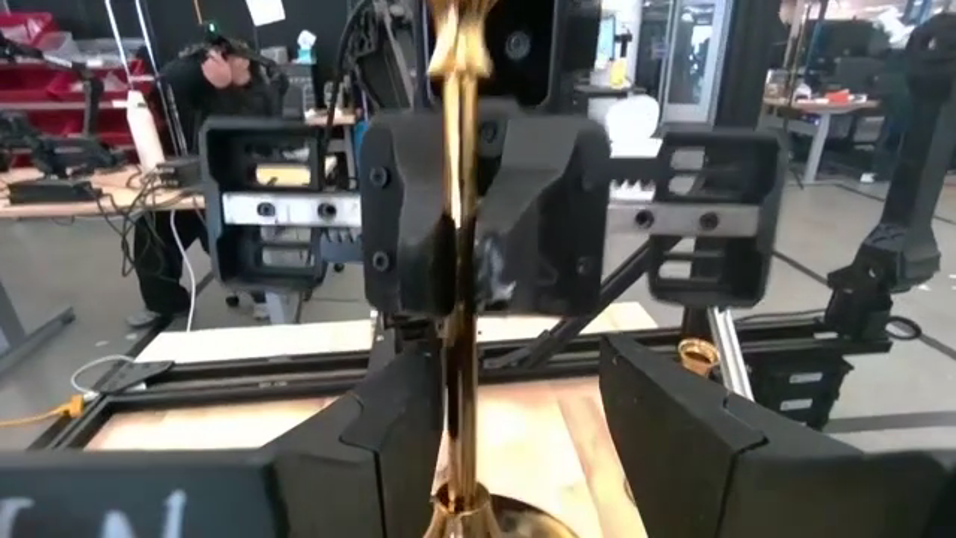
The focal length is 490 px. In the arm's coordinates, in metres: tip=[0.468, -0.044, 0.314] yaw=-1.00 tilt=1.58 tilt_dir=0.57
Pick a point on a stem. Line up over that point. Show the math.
Stem: at (454, 224)
Spot straight below the gripper: (526, 357)
Offset right in the image ≈ -0.015 m
Offset up in the image ≈ 0.006 m
Image right, in the arm's axes = (cos(yaw), sin(yaw)) = (cos(-1.00), sin(-1.00)) = (0.540, -0.841)
Image up, in the arm's axes = (-sin(yaw), cos(yaw)) = (0.841, 0.540)
Move = offset right × image right + offset up × image up = -0.015 × (0.540, -0.841) + 0.006 × (0.841, 0.540) = (-0.003, 0.016) m
Target = tip + move = (0.468, -0.044) + (-0.003, 0.016) = (0.465, -0.028) m
Length of the move = √((-0.003)² + 0.016²) = 0.016 m
Already lined up (within 0.02 m)? 0.016 < 0.02, so yes
